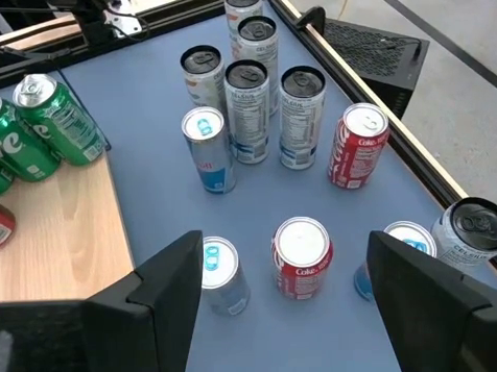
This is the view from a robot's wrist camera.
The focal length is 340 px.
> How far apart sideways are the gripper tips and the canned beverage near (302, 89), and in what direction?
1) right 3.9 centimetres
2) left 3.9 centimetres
1) right 3.9 centimetres
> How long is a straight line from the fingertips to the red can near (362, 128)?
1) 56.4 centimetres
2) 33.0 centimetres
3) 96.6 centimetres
2) 33.0 centimetres
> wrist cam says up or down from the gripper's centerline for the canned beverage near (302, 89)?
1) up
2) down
1) up
